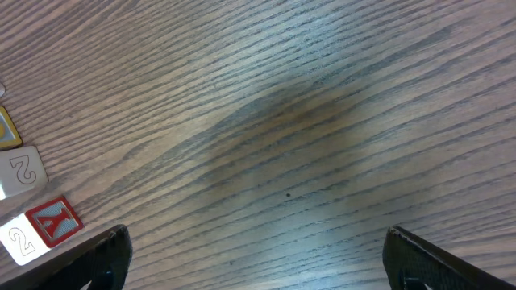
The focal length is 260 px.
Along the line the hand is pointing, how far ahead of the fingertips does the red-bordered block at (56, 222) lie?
approx. 7.0 cm
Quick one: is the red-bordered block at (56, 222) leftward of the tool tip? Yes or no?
yes
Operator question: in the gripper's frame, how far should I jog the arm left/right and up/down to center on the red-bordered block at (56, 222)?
left 14.0 cm, then down 5.5 cm
